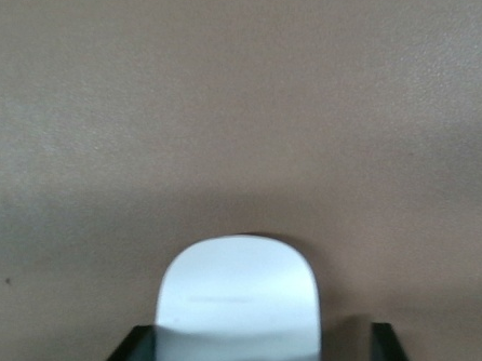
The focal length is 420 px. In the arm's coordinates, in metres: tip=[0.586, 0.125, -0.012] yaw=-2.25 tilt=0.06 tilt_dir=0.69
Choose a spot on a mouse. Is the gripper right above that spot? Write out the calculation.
Mouse: pixel (240, 315)
Where the gripper would land: (264, 337)
Gap right in the image ≈ -0.004 m
Gap up in the image ≈ 0.020 m
Image right, in the arm's axes = (cos(yaw), sin(yaw)) = (cos(-2.25), sin(-2.25)) = (-0.628, -0.778)
Image up, in the arm's axes = (-sin(yaw), cos(yaw)) = (0.778, -0.628)
Move = gap right * image right + gap up * image up = -0.004 * (-0.628, -0.778) + 0.020 * (0.778, -0.628) = (0.018, -0.009) m
Target = tip + move = (0.586, 0.125) + (0.018, -0.009) = (0.604, 0.116) m
Length of the move = sqrt(0.018^2 + (-0.009)^2) = 0.02012 m
Lined up (within 0.02 m)? 0.02012 >= 0.02, so no
